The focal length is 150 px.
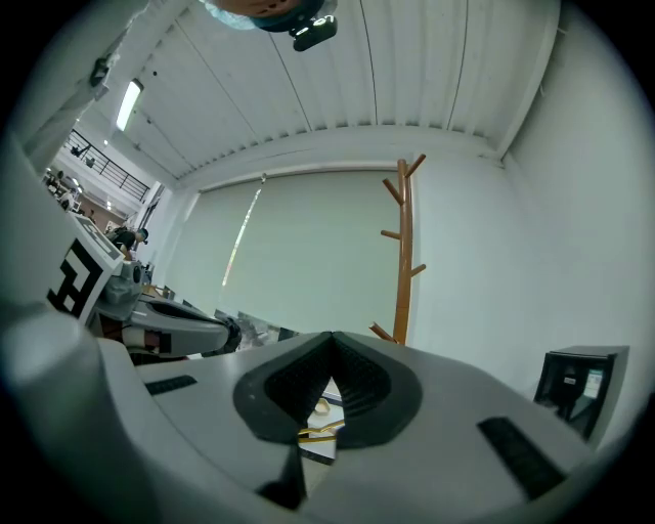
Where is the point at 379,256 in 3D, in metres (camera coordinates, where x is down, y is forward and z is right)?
(-0.006, 1.170, 0.382)

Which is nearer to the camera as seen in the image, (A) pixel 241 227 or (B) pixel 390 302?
(B) pixel 390 302

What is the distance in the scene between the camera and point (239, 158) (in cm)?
181.9

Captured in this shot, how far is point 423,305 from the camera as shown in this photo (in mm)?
789

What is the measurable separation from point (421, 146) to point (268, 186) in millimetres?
1771

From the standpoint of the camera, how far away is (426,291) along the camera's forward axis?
0.810 metres

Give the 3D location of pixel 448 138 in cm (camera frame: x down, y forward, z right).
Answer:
(-114.7, 104.6, 114.7)

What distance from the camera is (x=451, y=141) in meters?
1.035

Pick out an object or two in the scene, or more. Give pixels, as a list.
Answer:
- gold hanger (322, 430)

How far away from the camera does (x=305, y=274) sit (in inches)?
49.88

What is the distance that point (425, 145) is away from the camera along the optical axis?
45.17 inches

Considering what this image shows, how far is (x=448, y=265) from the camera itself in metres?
0.819

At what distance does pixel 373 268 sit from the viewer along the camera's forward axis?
1.151 metres

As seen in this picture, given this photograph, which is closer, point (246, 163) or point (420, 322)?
point (420, 322)

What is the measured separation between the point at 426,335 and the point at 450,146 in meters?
1.658

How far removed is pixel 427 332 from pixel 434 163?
1.350 meters

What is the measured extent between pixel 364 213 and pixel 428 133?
1065 mm

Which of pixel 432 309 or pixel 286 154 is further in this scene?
pixel 286 154
